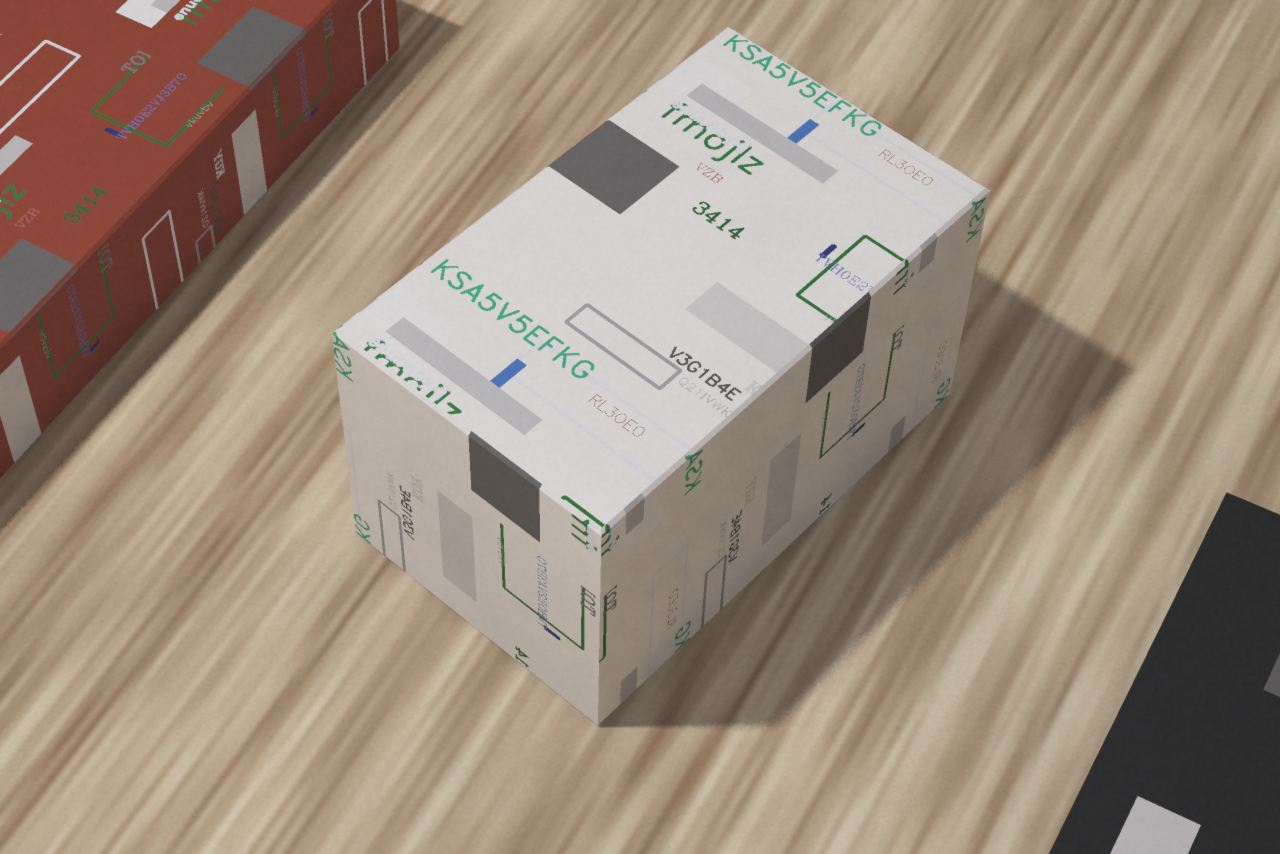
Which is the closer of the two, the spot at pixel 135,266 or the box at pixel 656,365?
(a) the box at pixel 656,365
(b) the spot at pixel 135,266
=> (a) the box at pixel 656,365
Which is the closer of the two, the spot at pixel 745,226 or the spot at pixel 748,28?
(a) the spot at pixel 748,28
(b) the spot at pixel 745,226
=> (b) the spot at pixel 745,226
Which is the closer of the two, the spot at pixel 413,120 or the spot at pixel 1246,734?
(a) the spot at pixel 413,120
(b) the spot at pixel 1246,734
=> (b) the spot at pixel 1246,734
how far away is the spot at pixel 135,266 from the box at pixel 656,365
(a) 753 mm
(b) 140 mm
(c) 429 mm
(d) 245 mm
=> (b) 140 mm
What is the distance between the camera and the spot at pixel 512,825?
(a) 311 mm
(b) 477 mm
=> (b) 477 mm
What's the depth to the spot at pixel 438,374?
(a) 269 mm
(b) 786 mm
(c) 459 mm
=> (c) 459 mm
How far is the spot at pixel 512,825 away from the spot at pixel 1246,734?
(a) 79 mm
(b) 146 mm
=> (b) 146 mm
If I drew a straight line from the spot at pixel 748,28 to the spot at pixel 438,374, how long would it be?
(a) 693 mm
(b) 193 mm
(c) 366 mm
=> (b) 193 mm
